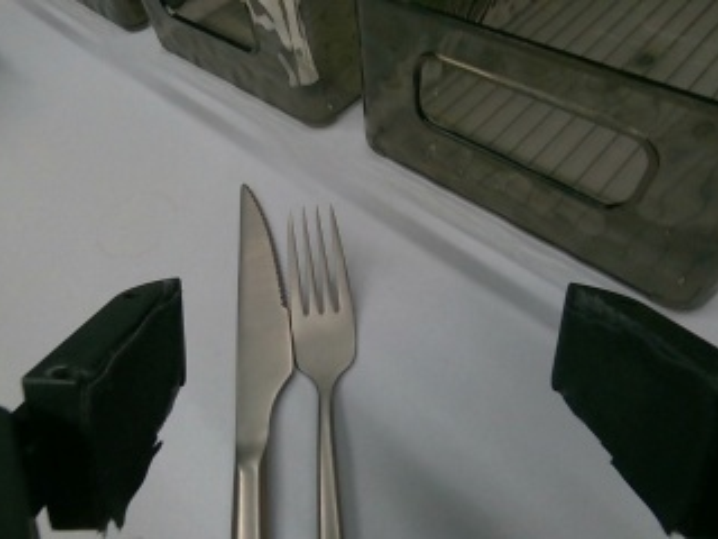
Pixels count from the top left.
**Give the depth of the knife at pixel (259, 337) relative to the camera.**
about 18.3 cm

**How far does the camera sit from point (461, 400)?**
about 16.3 cm

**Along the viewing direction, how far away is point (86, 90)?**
about 28.7 cm

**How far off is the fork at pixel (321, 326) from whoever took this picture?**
about 18.3 cm

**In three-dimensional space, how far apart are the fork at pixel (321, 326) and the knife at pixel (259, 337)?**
about 2.4 cm

